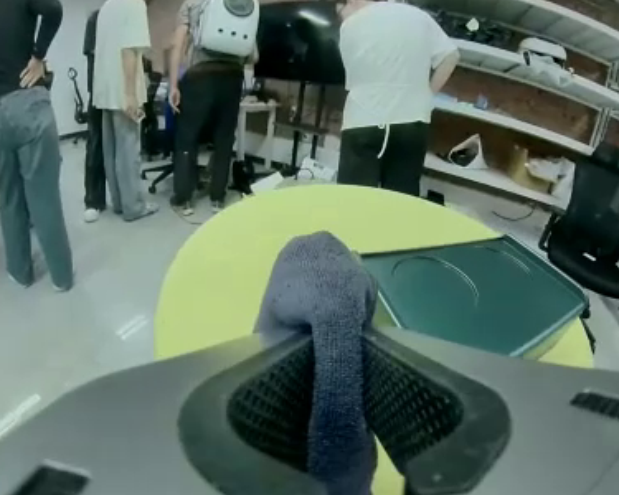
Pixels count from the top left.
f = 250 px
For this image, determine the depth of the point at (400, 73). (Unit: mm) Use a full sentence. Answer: In this image, the depth of the point at (400, 73) is roughly 866 millimetres.
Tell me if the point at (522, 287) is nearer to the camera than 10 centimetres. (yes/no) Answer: no
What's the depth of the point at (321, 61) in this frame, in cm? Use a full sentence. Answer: The distance from the camera to the point at (321, 61) is 176.9 centimetres.
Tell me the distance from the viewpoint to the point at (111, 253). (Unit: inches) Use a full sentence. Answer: The point at (111, 253) sits 56.8 inches from the camera.
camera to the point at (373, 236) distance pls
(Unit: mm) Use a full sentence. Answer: Seen from the camera, the point at (373, 236) lies at a depth of 444 millimetres.
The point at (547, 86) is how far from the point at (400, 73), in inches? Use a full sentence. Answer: Going straight from the point at (400, 73) to the point at (547, 86) covers 73.5 inches.
